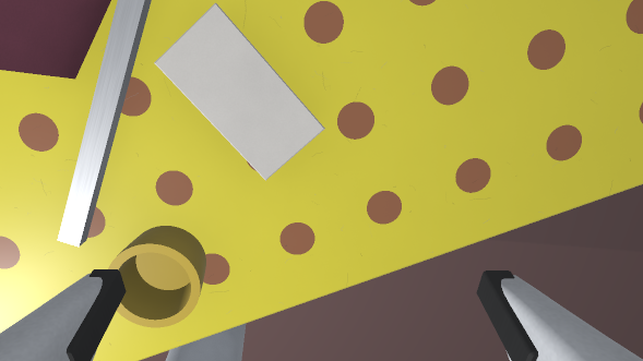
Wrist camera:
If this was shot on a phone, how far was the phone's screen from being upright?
73 deg
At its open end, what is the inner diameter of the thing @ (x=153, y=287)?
40 millimetres
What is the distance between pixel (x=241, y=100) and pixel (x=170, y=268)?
115 millimetres
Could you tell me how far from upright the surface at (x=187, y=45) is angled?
90 deg
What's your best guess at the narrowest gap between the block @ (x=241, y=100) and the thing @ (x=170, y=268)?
58 millimetres
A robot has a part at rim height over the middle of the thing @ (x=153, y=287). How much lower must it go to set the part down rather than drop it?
27 millimetres
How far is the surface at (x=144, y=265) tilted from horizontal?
0 deg
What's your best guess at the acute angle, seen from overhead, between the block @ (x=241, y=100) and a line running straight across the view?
50 deg
